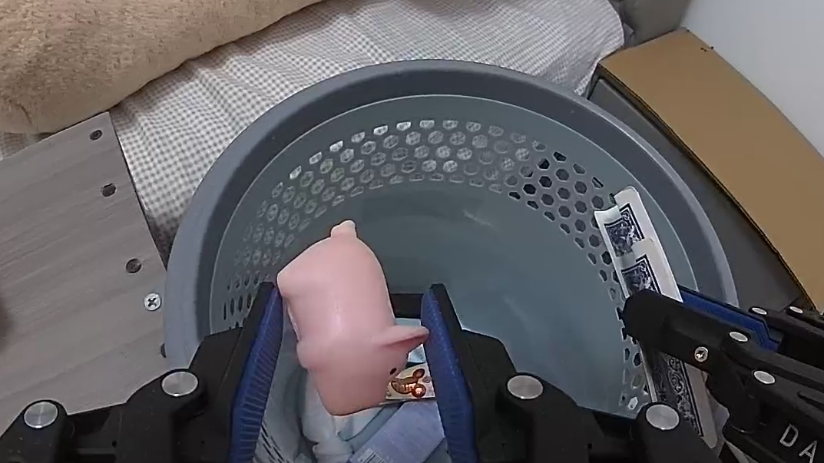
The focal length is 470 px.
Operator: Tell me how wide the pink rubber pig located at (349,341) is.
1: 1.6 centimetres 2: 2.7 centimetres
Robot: 2: 2.7 centimetres
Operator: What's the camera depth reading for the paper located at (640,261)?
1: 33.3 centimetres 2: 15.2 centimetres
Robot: 2: 15.2 centimetres
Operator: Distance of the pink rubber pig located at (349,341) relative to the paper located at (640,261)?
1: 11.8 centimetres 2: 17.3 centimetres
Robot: 1: 11.8 centimetres
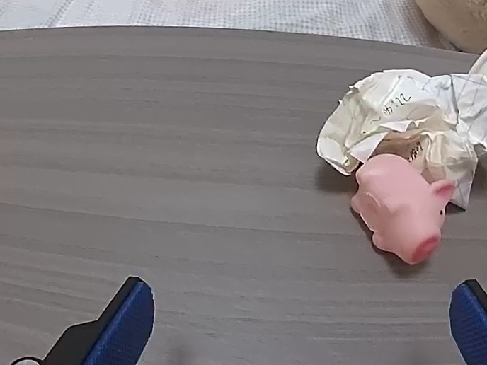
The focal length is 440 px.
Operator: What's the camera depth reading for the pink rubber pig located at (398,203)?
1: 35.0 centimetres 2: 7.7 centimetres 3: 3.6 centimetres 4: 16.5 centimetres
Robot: 4: 16.5 centimetres
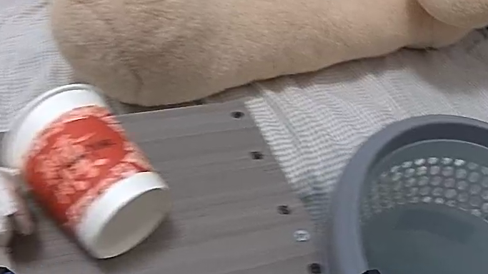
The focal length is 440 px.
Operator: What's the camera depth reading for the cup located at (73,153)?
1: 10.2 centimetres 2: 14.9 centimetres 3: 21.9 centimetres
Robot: 3: 21.9 centimetres
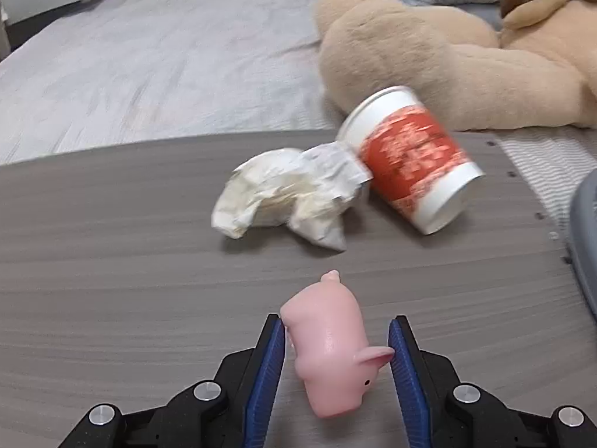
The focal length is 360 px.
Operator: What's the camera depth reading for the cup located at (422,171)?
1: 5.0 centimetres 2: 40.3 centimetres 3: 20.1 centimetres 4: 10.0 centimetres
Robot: 3: 20.1 centimetres
